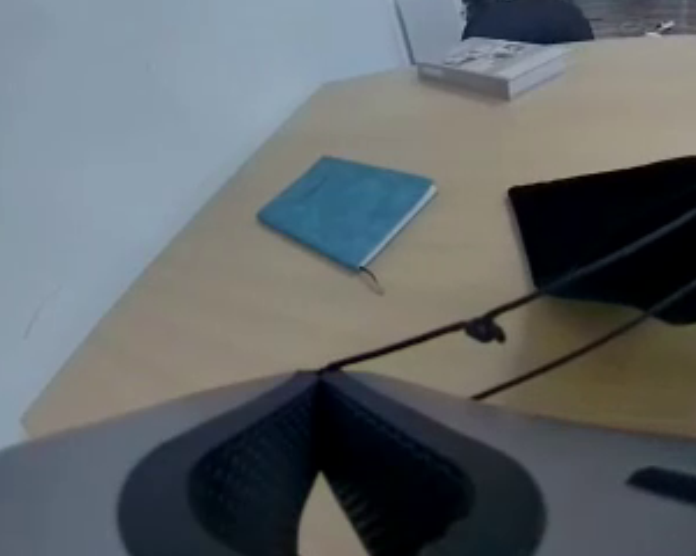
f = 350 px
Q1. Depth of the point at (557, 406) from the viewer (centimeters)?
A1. Approximately 21.9 centimeters.

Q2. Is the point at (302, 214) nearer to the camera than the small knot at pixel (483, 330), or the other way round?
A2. The small knot at pixel (483, 330).

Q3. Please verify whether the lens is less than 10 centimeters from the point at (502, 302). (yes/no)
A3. No.

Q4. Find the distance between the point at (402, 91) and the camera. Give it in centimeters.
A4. Approximately 63.7 centimeters.

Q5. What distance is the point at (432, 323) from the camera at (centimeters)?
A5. Approximately 29.3 centimeters.

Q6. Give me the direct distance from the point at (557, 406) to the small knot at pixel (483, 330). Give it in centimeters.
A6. Approximately 7.8 centimeters.

